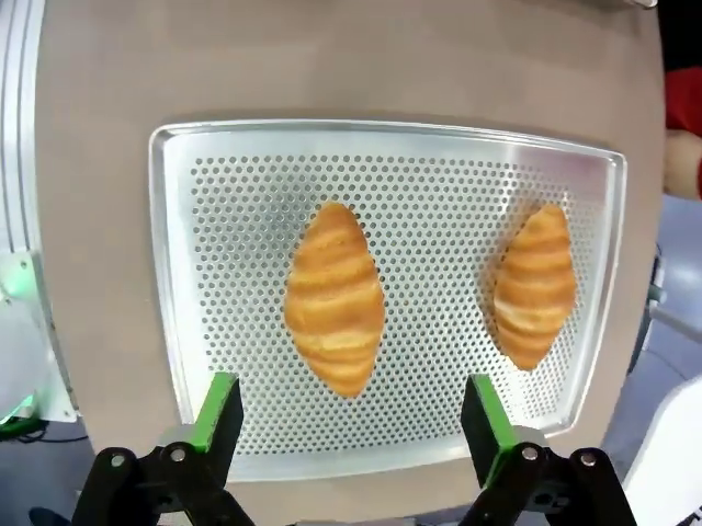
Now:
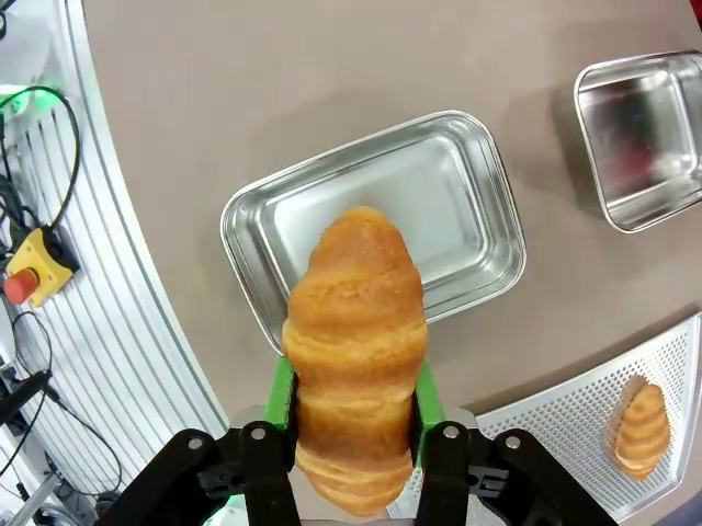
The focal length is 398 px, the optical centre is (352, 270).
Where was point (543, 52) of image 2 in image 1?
out of view
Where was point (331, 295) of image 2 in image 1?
moved
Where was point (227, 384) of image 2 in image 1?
[55, 28]
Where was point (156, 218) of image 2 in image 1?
out of view
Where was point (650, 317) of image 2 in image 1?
[553, 119]
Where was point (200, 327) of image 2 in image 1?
out of view
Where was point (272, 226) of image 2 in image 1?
out of view
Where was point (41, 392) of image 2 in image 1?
out of view
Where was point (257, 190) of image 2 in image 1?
out of view
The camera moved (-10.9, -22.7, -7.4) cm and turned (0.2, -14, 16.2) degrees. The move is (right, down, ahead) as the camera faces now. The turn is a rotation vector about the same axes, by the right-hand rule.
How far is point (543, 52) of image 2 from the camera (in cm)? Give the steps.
Same point in image 1: out of view, so can't triangulate
Depth by eye ≈ 26.4 cm
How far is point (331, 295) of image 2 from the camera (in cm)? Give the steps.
Same point in image 1: it moved, so can't triangulate
Depth by eye ≈ 11.7 cm
